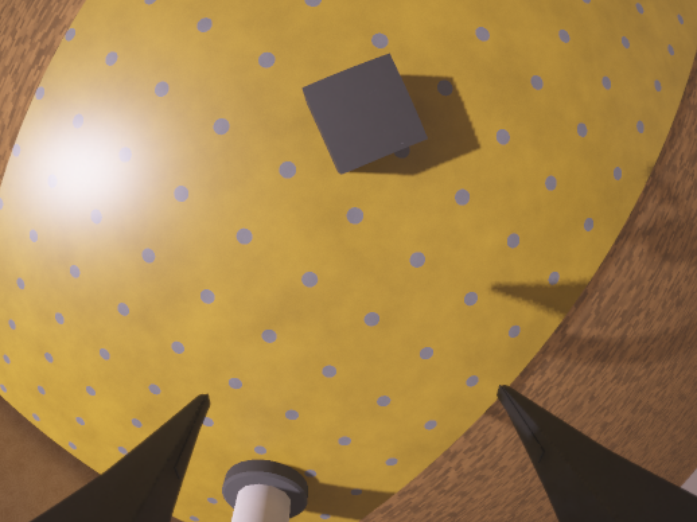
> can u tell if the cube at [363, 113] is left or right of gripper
Right
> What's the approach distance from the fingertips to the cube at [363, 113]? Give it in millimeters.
111 millimeters
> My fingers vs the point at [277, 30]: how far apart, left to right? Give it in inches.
Left 1.8 inches
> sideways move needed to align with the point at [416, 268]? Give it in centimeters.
Right 5.9 centimeters
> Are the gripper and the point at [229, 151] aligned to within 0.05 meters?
No
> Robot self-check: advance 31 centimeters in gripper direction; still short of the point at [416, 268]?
No
